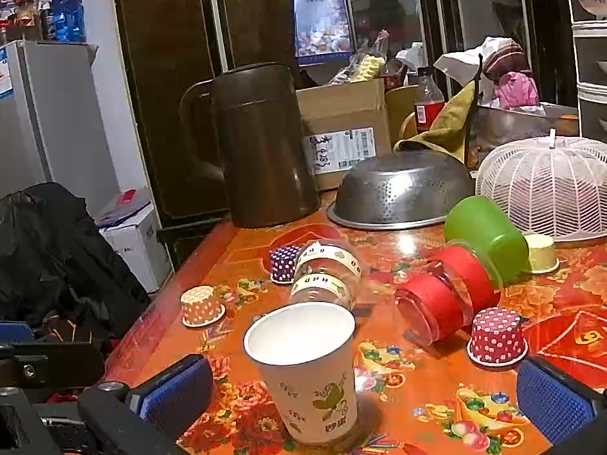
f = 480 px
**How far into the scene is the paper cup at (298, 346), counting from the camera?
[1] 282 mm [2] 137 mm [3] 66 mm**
1

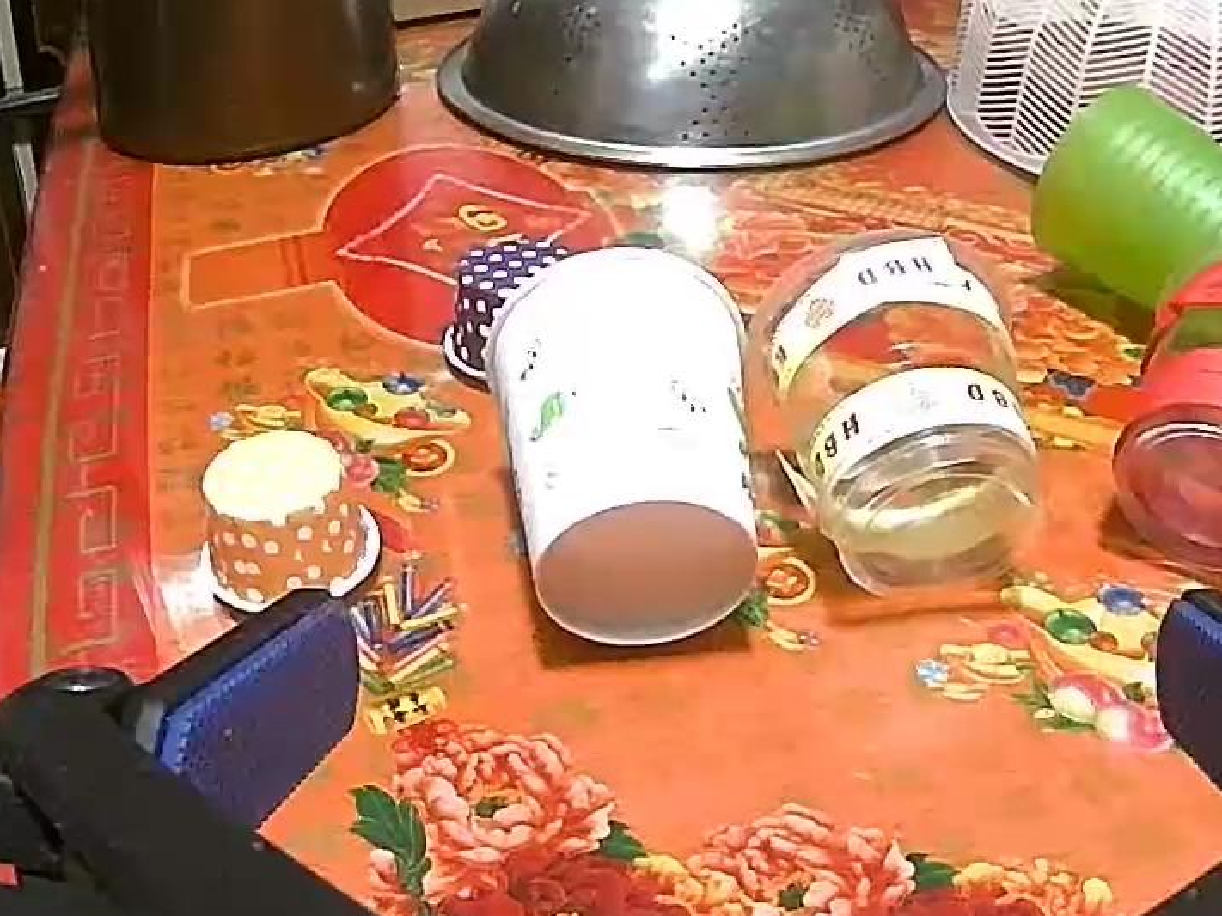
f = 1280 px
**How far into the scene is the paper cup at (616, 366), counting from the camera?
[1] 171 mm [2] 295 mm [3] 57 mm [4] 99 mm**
2

